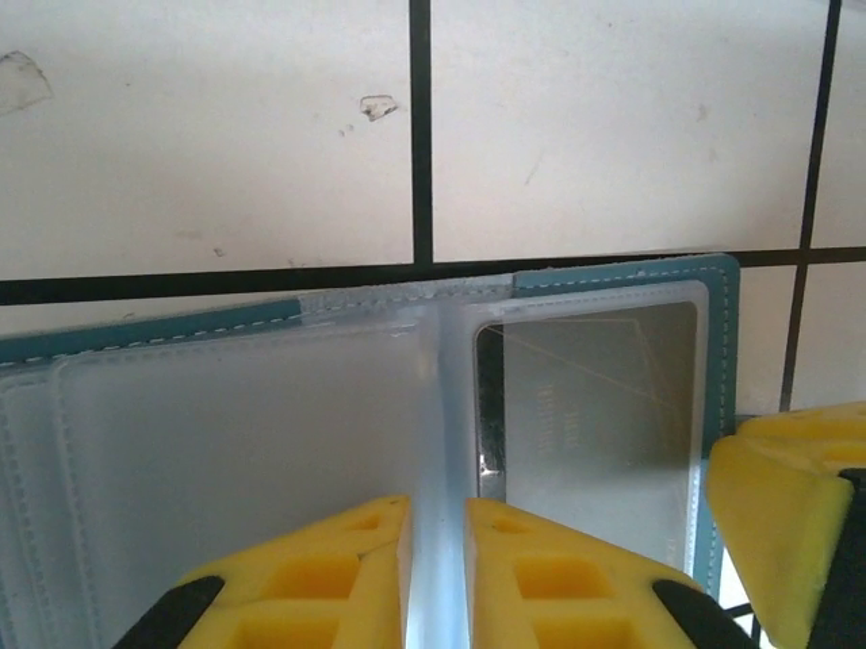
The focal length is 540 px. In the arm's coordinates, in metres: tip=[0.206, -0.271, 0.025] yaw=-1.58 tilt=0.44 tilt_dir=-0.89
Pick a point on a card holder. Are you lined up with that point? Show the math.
Card holder: pixel (609, 277)
Where the gripper would land: (414, 488)
Offset right in the image: about 0.044 m
Offset up in the image: about 0.040 m
Image right, in the arm's axes = (cos(yaw), sin(yaw)) = (cos(-1.58), sin(-1.58)) = (-0.009, -1.000)
Image up, in the arm's axes = (-sin(yaw), cos(yaw)) = (1.000, -0.009)
Move = offset right * image right + offset up * image up = 0.044 * (-0.009, -1.000) + 0.040 * (1.000, -0.009) = (0.040, -0.044) m
Goal = tip + move = (0.206, -0.271) + (0.040, -0.044) = (0.246, -0.315) m
Distance to move = sqrt(0.040^2 + (-0.044)^2) = 0.059 m
Lined up (within 0.02 m)? 0.059 >= 0.02, so no
